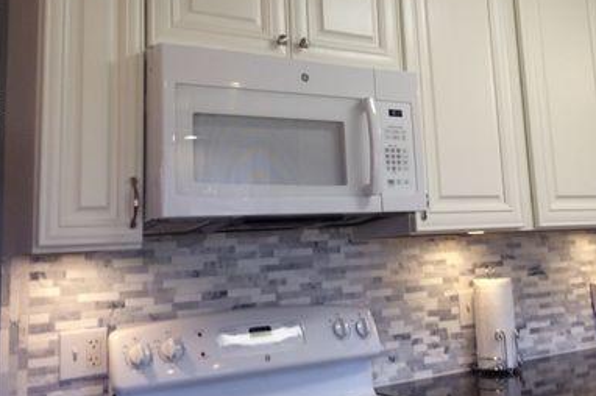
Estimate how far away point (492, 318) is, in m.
2.46
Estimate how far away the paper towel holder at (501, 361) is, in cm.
244.1
